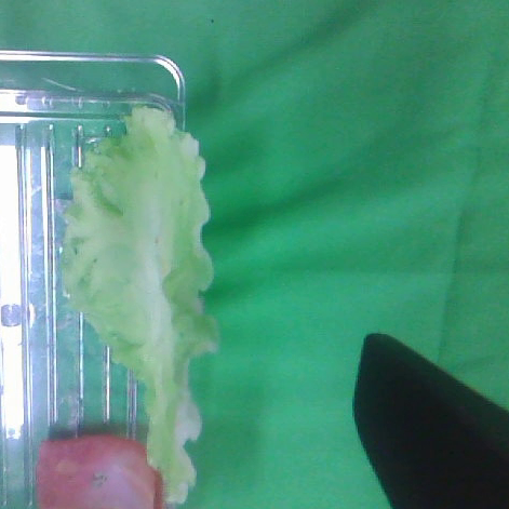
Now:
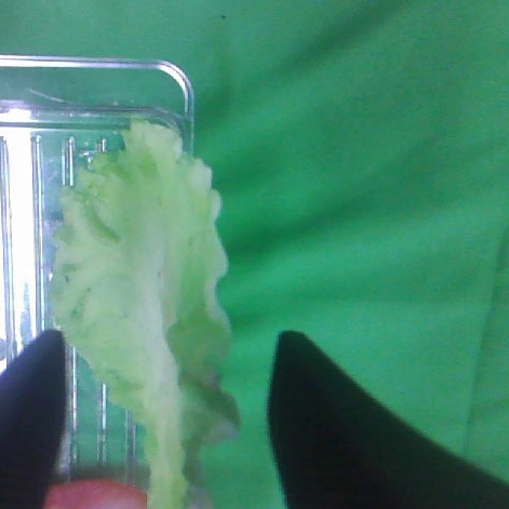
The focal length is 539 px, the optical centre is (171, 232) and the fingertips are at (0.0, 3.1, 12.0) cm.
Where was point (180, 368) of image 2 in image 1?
[173, 311]
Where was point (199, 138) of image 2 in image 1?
[191, 125]
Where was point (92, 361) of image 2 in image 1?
[97, 325]
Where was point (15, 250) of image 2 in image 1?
[30, 226]
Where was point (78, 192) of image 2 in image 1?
[86, 173]
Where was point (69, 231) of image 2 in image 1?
[78, 208]
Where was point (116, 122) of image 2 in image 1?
[119, 111]
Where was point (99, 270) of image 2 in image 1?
[105, 242]
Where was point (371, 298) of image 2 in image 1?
[345, 269]
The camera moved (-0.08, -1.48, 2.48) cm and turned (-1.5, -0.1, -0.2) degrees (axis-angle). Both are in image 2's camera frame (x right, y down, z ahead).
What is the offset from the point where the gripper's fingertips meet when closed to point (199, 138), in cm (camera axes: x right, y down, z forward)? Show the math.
Same point in image 1: (191, 125)
Lens distortion: small
Without the rotation = (191, 125) rotated by (1.5, 0.1, 0.2) degrees = (192, 110)
Shift in y = 110 - 138 = -28 px
Pixels from centre = 110 - 232 = -122 px
Depth = (focal length * move down - pixels from centre * move ahead) / shift = (539 * (-1.48) - (-122) * 2.48) / (-28) = (-797.72 - (-302.56)) / (-28) = -495.16 / (-28) = 17.7 cm
Right of the camera = (x - centre x) * depth / focal length = (199 - 171) * 17.7 / 539 = 0.9 cm
Down from the camera = (y - centre y) * depth / focal length = (138 - 232) * 17.7 / 539 = -3.1 cm
From the fingertips = (right, down, depth) - fingertips = (0.9, -3.1, 17.7) - (0.0, 3.1, 12.0) = (0.9, -6.2, 5.7) cm
Between the fingers? no
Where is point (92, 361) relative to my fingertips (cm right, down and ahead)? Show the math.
Same point in image 1: (97, 325)
Lens distortion: small
Without the rotation = (97, 325) rotated by (1.5, 0.1, 0.2) degrees = (98, 310)
Shift in y = 310 - 361 = -51 px
Pixels from centre = 310 - 232 = 78 px
Depth = (focal length * move down - pixels from centre * move ahead) / shift = (539 * (-1.48) - 78 * 2.48) / (-51) = (-797.72 - 193.44) / (-51) = -991.16 / (-51) = 19.4 cm
Right of the camera = (x - centre x) * depth / focal length = (92 - 171) * 19.4 / 539 = -2.8 cm
Down from the camera = (y - centre y) * depth / focal length = (361 - 232) * 19.4 / 539 = 4.6 cm
From the fingertips = (right, down, depth) - fingertips = (-2.8, 4.6, 19.4) - (0.0, 3.1, 12.0) = (-2.8, 1.5, 7.4) cm
Between the fingers? no
